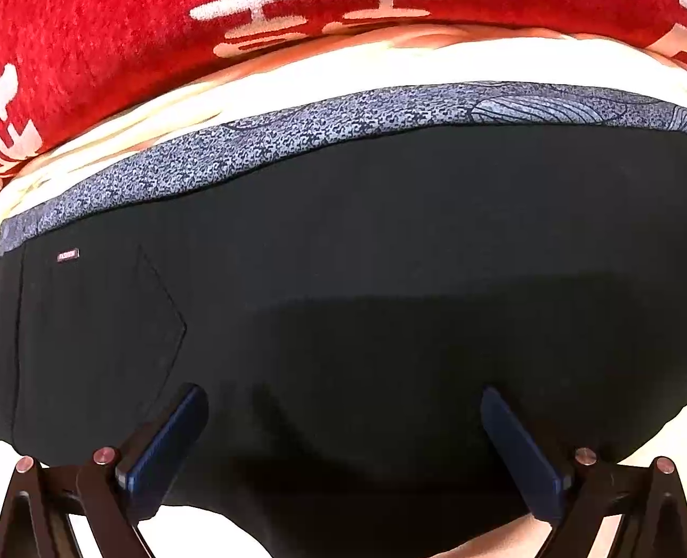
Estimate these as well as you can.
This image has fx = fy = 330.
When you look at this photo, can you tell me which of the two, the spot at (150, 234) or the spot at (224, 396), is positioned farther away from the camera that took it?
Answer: the spot at (150, 234)
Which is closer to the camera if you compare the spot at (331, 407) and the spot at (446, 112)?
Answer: the spot at (331, 407)
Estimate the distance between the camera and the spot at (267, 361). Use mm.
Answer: 126 mm
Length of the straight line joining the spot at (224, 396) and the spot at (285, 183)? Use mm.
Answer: 101 mm
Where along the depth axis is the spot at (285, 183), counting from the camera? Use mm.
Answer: 153 mm
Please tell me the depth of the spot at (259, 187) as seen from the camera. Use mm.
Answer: 155 mm
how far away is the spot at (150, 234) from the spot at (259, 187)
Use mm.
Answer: 68 mm
